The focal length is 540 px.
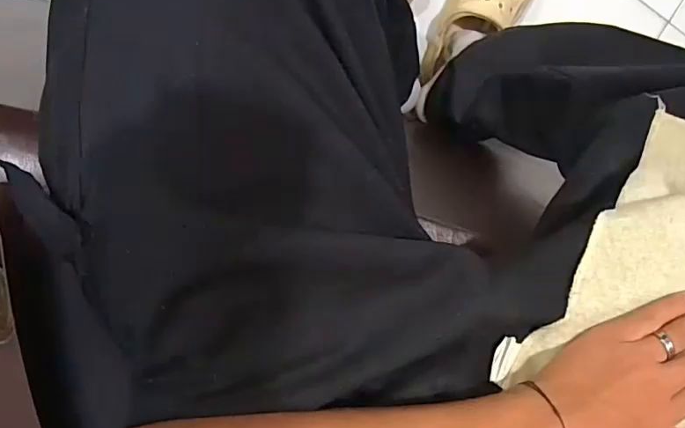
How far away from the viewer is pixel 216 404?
0.26 metres

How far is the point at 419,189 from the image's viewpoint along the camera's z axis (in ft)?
2.29

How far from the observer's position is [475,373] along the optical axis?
0.28 meters

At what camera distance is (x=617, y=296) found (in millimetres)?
275

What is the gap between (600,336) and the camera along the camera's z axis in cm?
27.3

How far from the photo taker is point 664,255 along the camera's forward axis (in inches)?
10.81

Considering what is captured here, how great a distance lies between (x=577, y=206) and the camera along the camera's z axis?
0.34 metres

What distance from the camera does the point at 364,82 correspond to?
0.29 meters
